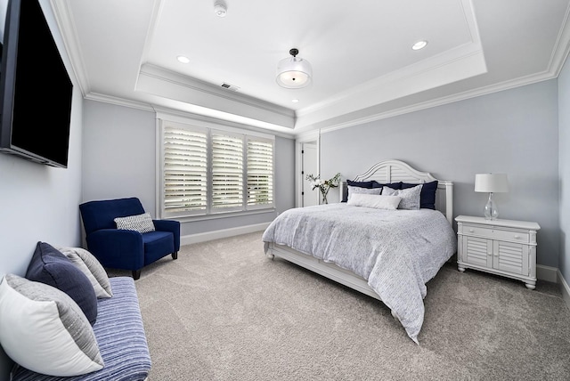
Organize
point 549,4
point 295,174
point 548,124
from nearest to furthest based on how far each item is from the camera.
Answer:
1. point 549,4
2. point 548,124
3. point 295,174

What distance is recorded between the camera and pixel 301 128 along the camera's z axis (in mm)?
5332

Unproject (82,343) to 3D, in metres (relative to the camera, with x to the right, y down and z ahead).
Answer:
(-0.80, 0.61, 0.90)

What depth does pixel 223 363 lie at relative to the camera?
1.51 m

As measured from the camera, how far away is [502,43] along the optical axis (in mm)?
2189

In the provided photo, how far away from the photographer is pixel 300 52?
2.88 m

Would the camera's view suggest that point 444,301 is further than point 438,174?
No

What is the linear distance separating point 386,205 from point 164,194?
12.1 feet

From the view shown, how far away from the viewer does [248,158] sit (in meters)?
5.17

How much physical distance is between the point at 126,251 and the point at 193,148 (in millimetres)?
2185

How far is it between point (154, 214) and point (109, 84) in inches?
80.9

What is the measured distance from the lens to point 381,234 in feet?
7.14

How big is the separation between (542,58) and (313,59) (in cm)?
247

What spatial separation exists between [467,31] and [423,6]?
29.8 inches

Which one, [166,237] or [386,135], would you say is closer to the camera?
[166,237]

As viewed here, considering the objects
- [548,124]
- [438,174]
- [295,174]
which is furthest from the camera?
[295,174]

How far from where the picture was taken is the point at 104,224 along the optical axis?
3.00 metres

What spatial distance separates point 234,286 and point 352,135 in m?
3.73

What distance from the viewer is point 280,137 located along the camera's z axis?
5.83m

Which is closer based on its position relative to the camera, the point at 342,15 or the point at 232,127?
the point at 342,15

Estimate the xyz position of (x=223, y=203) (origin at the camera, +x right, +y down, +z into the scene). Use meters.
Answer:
(-1.28, 0.27, 4.77)

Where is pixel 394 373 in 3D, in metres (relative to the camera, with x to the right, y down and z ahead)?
(0.69, 1.15, 1.43)

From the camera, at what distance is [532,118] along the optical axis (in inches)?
112
